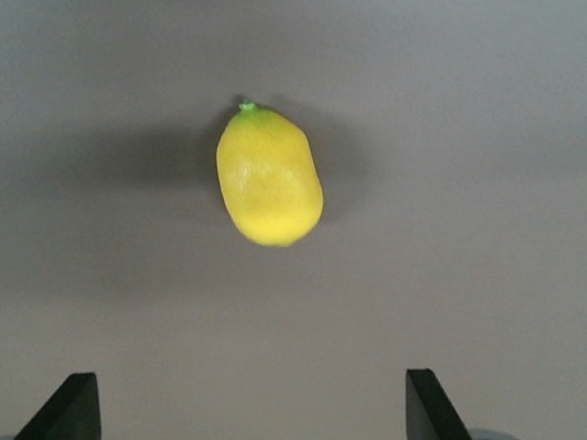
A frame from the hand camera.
gripper axis vs the yellow fruit: inside 27 mm? nope
Estimate the distance between the camera and the yellow fruit. 294 mm
